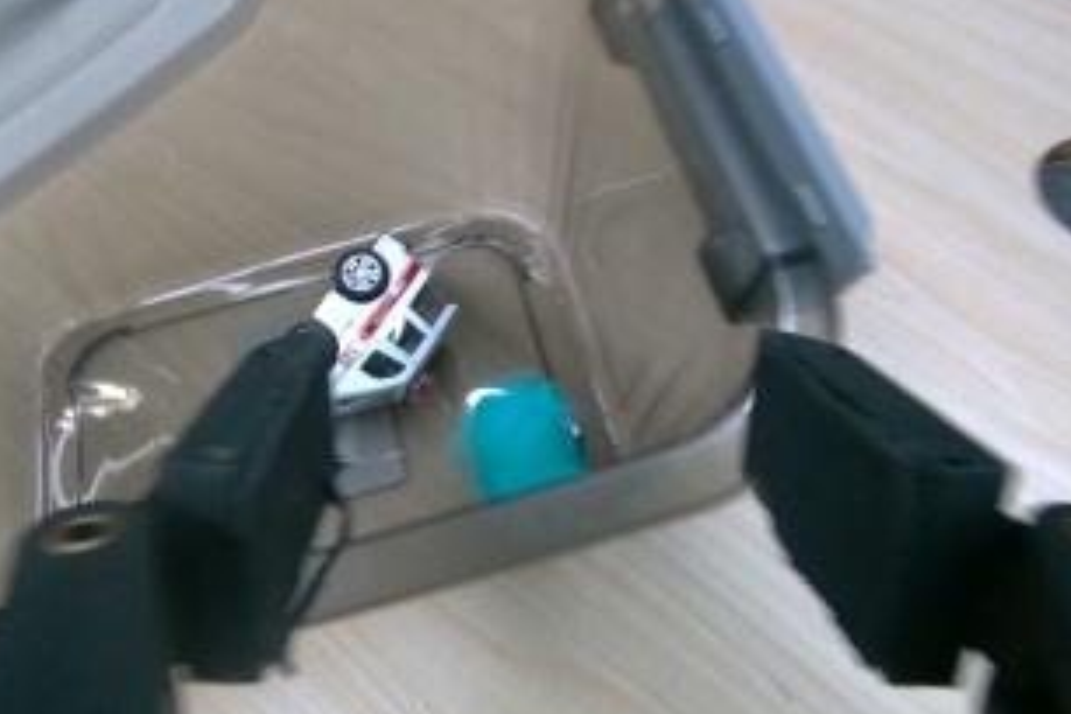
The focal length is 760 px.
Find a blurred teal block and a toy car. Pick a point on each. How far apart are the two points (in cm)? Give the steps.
Blurred teal block: pixel (519, 442), depth ≈ 24.3 cm
Toy car: pixel (379, 323), depth ≈ 23.0 cm
Offset across the image ≈ 5.7 cm
Depth offset = 24.3 - 23.0 = 1.3 cm
Total distance = sqrt(offset across the image^2 + depth offset^2) = sqrt(5.7^2 + 1.3^2) = 5.8 cm
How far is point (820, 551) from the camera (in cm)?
8.1
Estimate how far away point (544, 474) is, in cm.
23.9
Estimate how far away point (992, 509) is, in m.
0.07
